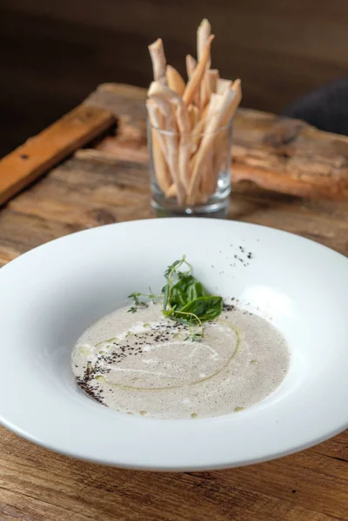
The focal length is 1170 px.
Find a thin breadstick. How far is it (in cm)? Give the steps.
Position in the image: (209, 141)
Edges: (188, 201), (228, 90)
Apparent size = √((228 - 188)² + (201 - 90)²) = 118 px
Physical size ≈ 9.9 cm
Depth = focal length · physical size / apparent size = 1170 · 9.9 / 118 = 98.2 cm
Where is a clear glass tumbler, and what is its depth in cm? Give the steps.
Position in the image: (190, 172)
Edges: (183, 134), (197, 215)
Apparent size = √((197 - 183)² + (215 - 134)²) = 82 px
Physical size ≈ 7.1 cm
Depth = focal length · physical size / apparent size = 1170 · 7.1 / 82 = 101.3 cm
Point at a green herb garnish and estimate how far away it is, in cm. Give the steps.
Position in the image: (184, 300)
Edges: (133, 293), (215, 318)
Apparent size = √((215 - 133)² + (318 - 293)²) = 86 px
Physical size ≈ 6.3 cm
Depth = focal length · physical size / apparent size = 1170 · 6.3 / 86 = 85.7 cm
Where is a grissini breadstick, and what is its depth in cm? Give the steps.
Position in the image: (190, 122)
Edges: (189, 203), (204, 19)
Apparent size = √((204 - 189)² + (203 - 19)²) = 185 px
Physical size ≈ 15.6 cm
Depth = focal length · physical size / apparent size = 1170 · 15.6 / 185 = 98.7 cm
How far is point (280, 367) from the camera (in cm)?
79.6
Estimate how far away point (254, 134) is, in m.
1.17
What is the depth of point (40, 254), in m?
0.89
